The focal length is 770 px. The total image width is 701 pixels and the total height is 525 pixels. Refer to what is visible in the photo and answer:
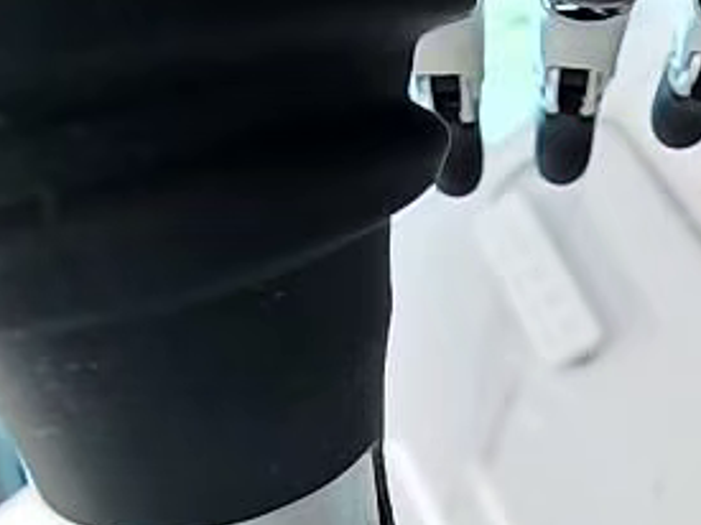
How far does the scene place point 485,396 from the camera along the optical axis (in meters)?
0.72

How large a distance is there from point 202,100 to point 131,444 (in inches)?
1.09

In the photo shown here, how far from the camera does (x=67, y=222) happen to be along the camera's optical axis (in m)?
0.05

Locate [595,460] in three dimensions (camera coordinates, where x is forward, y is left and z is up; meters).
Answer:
(0.635, -0.213, -0.173)

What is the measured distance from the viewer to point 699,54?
144 mm

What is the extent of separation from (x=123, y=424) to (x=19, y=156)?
0.02 metres

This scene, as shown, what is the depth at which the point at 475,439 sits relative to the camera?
0.71 meters

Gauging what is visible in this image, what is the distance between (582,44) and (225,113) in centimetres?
11.4

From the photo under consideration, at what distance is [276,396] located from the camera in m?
0.06

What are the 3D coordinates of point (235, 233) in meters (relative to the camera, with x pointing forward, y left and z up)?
(0.053, 0.007, 0.002)

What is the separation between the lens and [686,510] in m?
0.58

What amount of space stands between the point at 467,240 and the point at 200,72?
754mm

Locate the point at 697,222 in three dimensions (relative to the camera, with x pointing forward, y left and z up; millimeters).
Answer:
(637, -301, 36)

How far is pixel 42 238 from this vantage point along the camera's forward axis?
5.2cm

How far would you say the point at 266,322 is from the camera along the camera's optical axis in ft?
0.19

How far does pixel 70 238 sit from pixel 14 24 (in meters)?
0.01

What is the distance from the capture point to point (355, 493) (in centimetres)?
7.1
